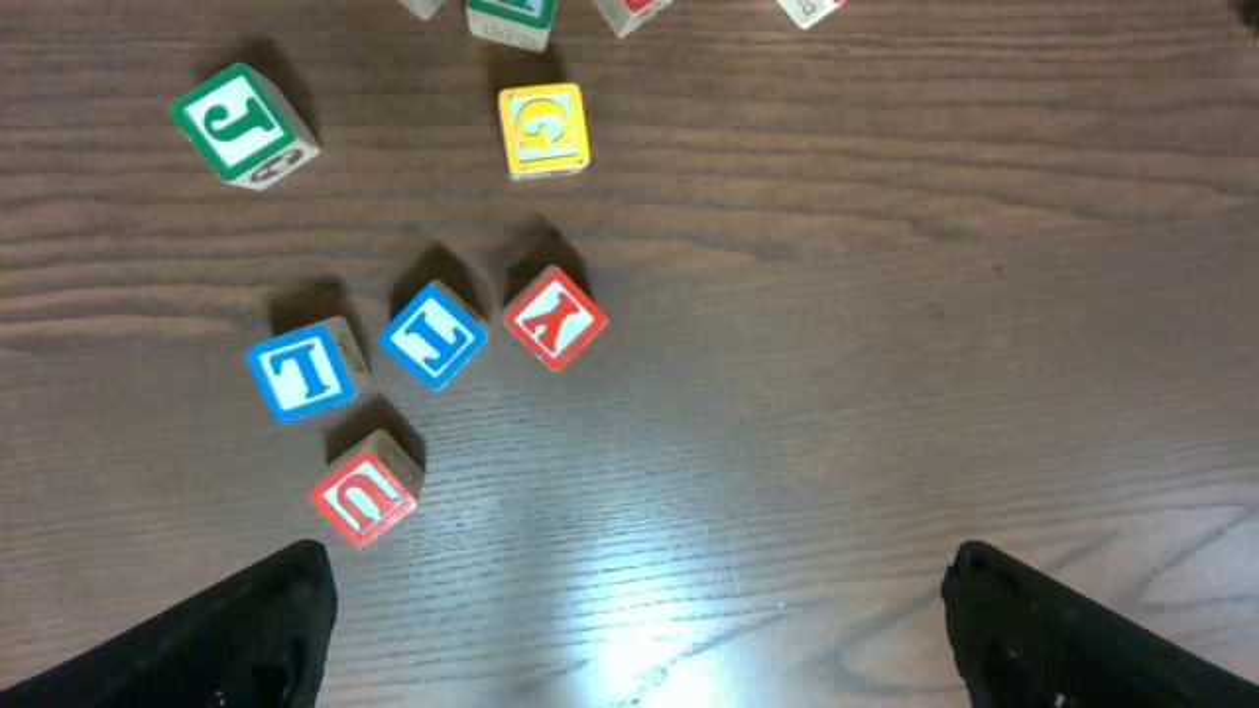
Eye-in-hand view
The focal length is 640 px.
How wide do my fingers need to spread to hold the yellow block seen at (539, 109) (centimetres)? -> Looks like 3.0 cm.
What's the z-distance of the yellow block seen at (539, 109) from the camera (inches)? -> Close to 9.2 in.
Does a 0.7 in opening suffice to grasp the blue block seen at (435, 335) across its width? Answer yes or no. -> no
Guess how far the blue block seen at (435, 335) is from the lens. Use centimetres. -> It's about 24.0 cm away.
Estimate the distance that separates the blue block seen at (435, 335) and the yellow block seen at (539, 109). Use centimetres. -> Roughly 9.2 cm.
